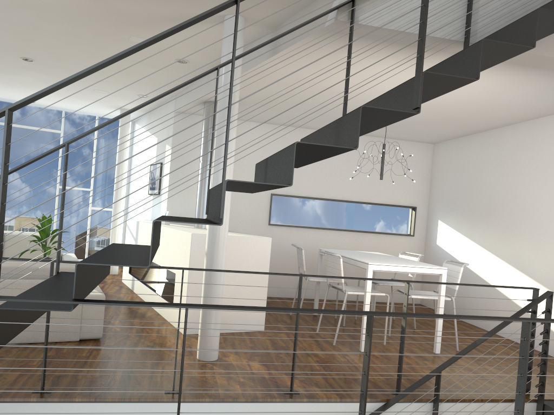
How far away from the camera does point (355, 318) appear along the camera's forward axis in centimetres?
517

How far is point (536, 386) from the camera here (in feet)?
10.0

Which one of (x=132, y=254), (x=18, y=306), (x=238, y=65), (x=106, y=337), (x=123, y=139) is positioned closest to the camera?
(x=18, y=306)

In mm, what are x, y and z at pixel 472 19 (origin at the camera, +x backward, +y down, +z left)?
(-2931, -1229, -1195)

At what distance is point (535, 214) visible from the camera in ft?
15.1

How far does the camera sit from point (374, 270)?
3908mm

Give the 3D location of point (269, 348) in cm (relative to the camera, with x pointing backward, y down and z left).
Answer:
(-376, 101, 6)

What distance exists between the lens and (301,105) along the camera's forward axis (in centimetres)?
494

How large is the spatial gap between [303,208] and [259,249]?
83.9 inches

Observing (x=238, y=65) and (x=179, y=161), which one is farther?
(x=179, y=161)

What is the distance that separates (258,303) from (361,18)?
2.52 m

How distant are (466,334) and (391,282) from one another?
0.90 m

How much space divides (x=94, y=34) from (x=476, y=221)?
4367 millimetres

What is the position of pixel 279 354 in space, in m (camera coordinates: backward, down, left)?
(-3.64, 1.02, -0.02)

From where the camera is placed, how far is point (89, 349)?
11.1 feet

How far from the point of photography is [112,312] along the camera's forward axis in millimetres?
4554

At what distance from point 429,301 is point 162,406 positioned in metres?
4.56

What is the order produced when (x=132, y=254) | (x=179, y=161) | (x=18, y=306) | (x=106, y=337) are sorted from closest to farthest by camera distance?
(x=18, y=306)
(x=132, y=254)
(x=106, y=337)
(x=179, y=161)

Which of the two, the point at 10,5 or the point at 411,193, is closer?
the point at 10,5

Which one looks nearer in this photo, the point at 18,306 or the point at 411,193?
the point at 18,306

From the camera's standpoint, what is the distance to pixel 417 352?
159 inches

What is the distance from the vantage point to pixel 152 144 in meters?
6.74

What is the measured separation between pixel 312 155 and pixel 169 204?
4019 mm
